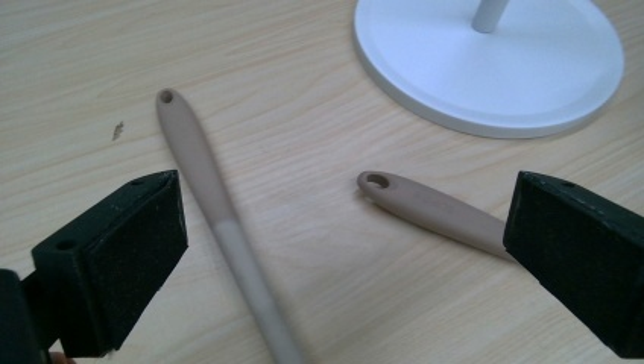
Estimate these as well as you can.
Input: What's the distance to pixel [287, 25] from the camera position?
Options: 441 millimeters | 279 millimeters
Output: 279 millimeters
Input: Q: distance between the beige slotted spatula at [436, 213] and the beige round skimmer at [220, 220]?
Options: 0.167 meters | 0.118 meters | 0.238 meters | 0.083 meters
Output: 0.118 meters
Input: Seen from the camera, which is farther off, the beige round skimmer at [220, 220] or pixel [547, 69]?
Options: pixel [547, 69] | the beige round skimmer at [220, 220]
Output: pixel [547, 69]
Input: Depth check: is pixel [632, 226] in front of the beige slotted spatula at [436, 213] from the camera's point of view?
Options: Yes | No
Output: Yes
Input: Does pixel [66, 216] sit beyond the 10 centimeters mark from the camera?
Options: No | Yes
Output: Yes
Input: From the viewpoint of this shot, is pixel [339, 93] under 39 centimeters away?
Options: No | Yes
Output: Yes
